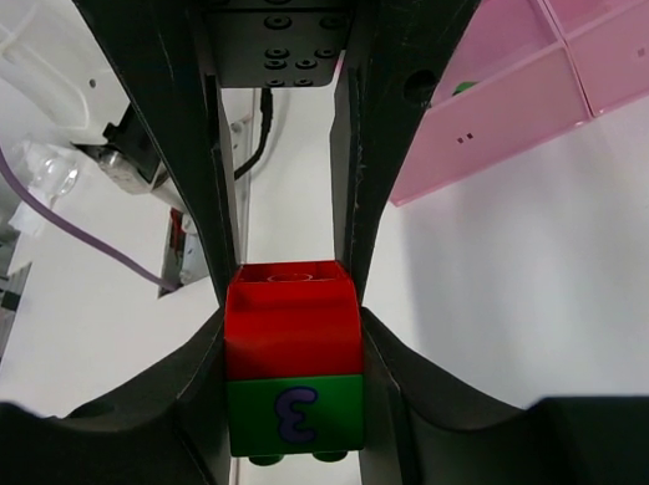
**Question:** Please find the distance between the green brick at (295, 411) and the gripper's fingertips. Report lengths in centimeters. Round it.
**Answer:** 4 cm

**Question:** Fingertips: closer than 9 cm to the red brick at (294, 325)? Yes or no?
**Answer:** yes

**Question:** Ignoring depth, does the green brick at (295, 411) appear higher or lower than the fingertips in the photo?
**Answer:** lower

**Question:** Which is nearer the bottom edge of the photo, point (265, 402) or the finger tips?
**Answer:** point (265, 402)

